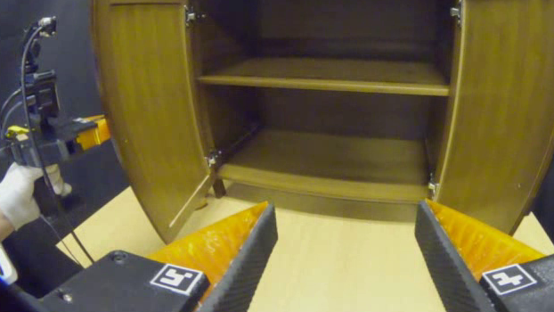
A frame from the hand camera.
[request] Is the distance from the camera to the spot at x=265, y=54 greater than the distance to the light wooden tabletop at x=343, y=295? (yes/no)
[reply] yes
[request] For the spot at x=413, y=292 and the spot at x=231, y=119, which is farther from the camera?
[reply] The more distant is the spot at x=231, y=119.
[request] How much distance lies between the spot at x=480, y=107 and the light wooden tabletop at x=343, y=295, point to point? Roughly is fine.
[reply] I'd say 462 millimetres.
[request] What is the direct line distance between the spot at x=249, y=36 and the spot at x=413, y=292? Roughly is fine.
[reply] 861 millimetres or so.
